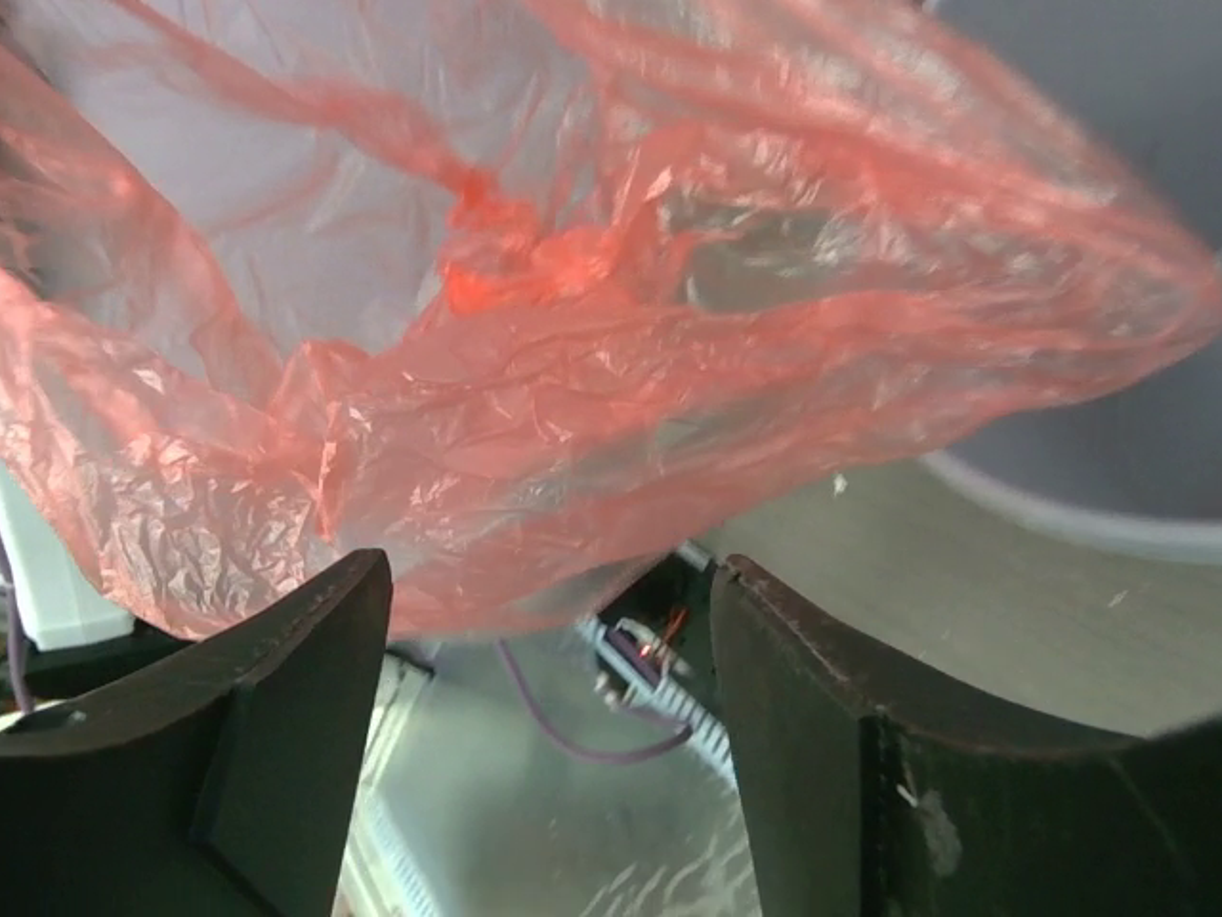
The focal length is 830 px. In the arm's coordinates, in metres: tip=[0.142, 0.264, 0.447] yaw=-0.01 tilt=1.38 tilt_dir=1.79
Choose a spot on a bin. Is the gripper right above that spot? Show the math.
Bin: pixel (1211, 438)
Spot straight below the gripper: (1197, 723)
Offset right in the image ~ 0.045 m
Offset up in the image ~ 0.140 m
Image right, in the arm's axes = (cos(yaw), sin(yaw)) = (cos(-0.01), sin(-0.01)) = (1.000, -0.010)
Image up, in the arm's axes = (-sin(yaw), cos(yaw)) = (0.010, 1.000)
Move = offset right * image right + offset up * image up = 0.045 * (1.000, -0.010) + 0.140 * (0.010, 1.000) = (0.046, 0.140) m
Target = tip + move = (0.142, 0.264) + (0.046, 0.140) = (0.188, 0.404) m
Length of the move = sqrt(0.046**2 + 0.140**2) = 0.147 m
Lined up (within 0.02 m)? 0.147 >= 0.02, so no
